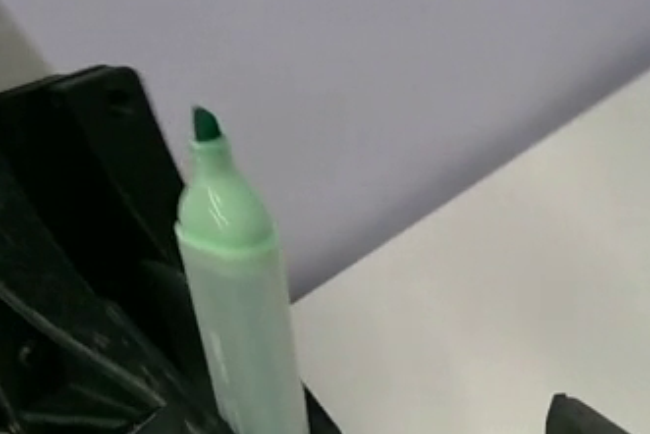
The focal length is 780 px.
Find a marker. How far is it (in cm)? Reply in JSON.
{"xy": [242, 332], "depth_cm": 16.5}
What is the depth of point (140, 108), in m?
0.210
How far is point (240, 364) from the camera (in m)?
0.170
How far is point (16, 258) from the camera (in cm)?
18.2
